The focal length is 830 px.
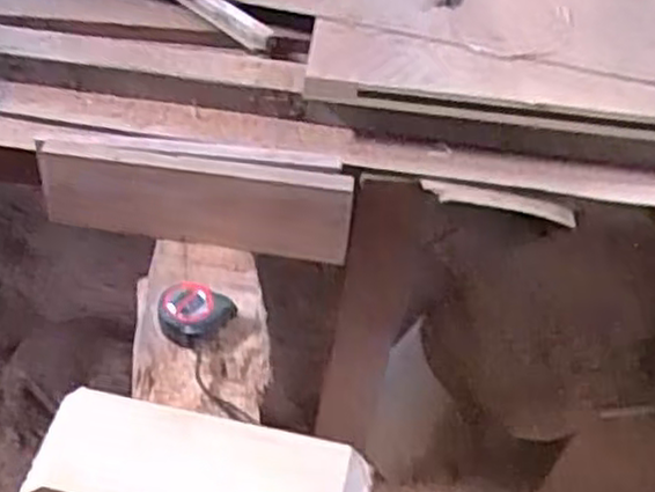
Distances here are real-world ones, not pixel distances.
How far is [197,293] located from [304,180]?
0.581 ft

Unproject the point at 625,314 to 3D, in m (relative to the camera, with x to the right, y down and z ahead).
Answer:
(0.637, 0.145, 1.941)

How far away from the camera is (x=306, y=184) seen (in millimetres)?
936

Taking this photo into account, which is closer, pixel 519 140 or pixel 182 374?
pixel 182 374

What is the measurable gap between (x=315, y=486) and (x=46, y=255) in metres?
1.297

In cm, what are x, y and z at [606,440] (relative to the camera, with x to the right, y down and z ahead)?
(51.9, 36.5, 169.9)

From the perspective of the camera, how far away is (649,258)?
80.41 inches

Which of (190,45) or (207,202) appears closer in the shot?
(207,202)

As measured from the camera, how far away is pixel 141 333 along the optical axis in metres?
0.881

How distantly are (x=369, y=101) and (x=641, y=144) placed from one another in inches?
12.81

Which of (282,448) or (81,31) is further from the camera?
(81,31)

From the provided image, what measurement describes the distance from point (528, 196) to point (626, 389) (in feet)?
3.039

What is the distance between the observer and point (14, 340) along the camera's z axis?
1.797 meters

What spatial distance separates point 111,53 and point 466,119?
19.49 inches

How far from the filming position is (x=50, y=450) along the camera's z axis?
0.752 metres

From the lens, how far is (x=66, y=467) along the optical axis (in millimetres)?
744

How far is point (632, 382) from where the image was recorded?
1.822 meters

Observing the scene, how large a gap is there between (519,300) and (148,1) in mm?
1104

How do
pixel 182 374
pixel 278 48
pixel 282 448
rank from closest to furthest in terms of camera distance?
pixel 282 448
pixel 182 374
pixel 278 48

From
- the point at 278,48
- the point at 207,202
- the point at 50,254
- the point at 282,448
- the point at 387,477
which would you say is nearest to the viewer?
the point at 282,448

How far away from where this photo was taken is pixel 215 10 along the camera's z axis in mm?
1167

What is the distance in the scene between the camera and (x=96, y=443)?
76.6 centimetres

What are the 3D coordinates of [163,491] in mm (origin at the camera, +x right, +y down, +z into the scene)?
(-147, 218, 738)
